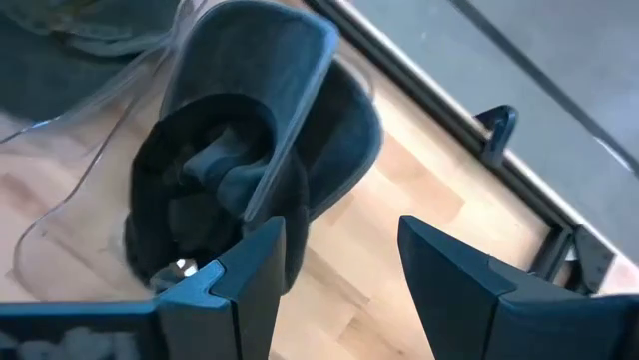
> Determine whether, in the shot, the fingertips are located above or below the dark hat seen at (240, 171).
below
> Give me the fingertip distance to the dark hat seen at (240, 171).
16.3 centimeters
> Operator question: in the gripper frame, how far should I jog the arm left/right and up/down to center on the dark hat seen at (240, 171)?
7.2 centimeters left; 2.7 centimeters down
